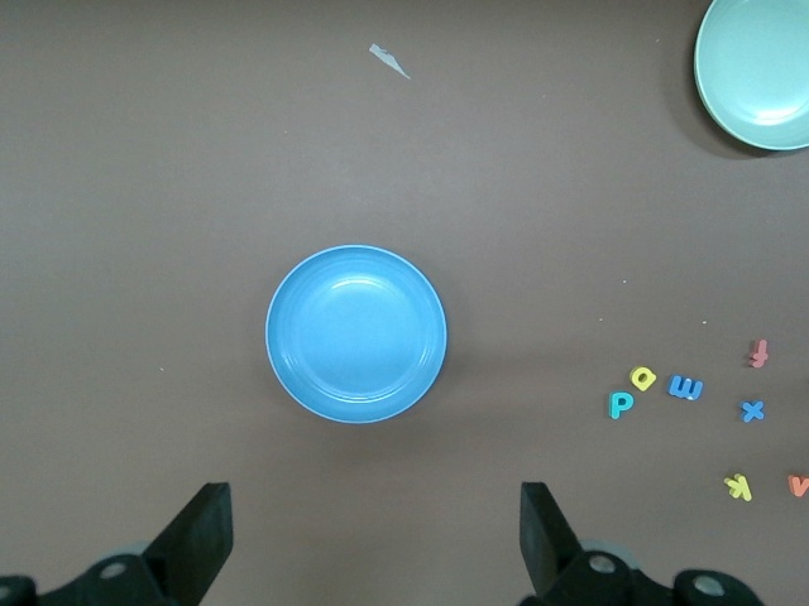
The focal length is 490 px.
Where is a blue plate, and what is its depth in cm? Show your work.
Position in the image: (355, 316)
Edges: (266, 333), (445, 333)
Size in pixels = 445 - 266 = 179 px
Real size: about 19.6 cm
Depth = focal length * real size / size in pixels = 490 * 19.6 / 179 = 53.7 cm
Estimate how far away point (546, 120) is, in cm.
53.8
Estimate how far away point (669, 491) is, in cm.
58.6
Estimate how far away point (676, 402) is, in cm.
57.4
